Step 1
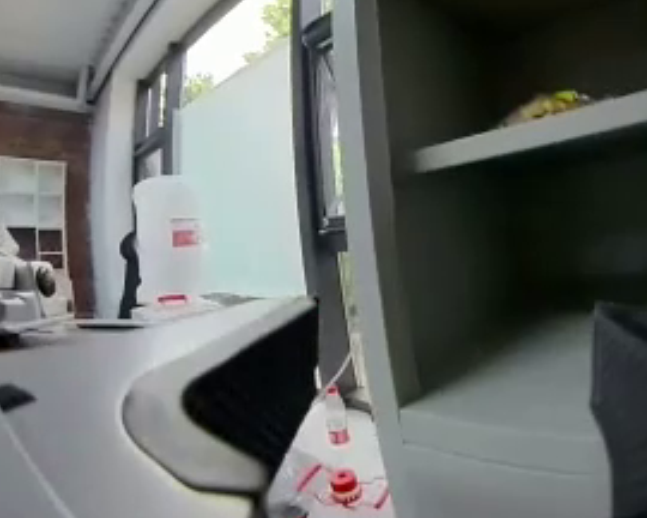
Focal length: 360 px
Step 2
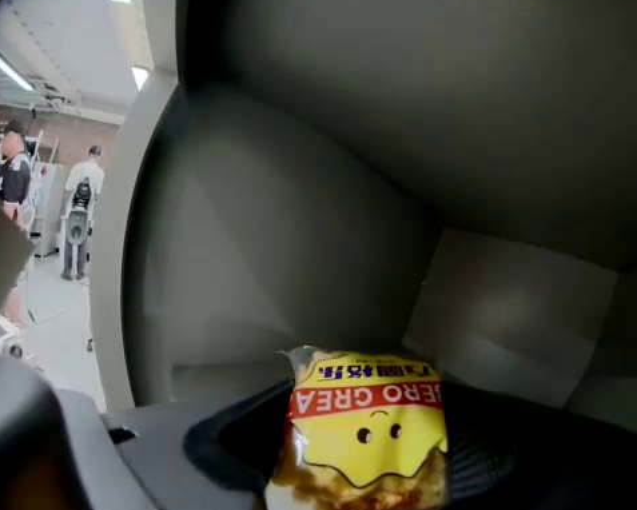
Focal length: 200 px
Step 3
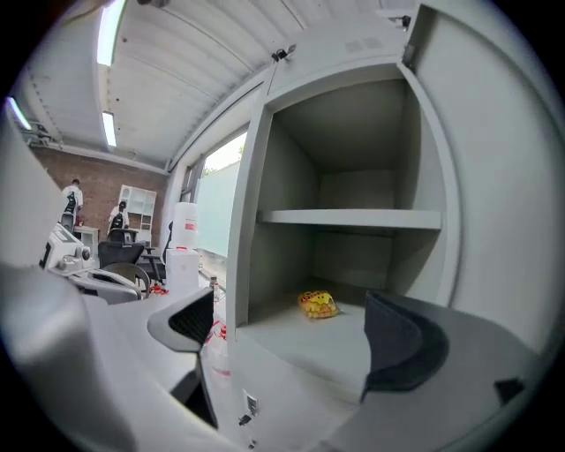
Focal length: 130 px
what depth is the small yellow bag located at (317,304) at About 0.25 m.
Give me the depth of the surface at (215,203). About 1.79 m.
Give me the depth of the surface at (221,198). About 1.71 m.
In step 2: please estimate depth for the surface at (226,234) About 0.16 m.
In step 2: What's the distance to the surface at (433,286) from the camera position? About 0.31 m.
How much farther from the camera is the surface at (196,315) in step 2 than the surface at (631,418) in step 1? 0.09 m.
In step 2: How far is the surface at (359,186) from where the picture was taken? About 0.21 m.
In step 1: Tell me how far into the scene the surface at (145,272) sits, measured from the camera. About 1.44 m.
